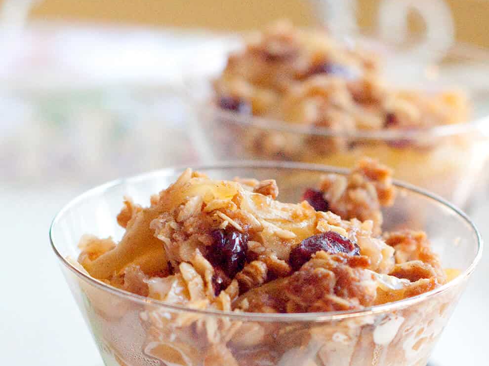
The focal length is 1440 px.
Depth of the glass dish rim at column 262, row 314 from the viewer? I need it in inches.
That's 12.3 in.

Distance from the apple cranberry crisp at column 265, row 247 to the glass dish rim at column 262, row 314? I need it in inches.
Approximately 1.3 in.

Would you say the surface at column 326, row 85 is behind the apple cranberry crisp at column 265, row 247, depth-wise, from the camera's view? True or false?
true

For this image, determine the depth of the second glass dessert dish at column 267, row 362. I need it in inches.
I'd estimate 12.7 in.

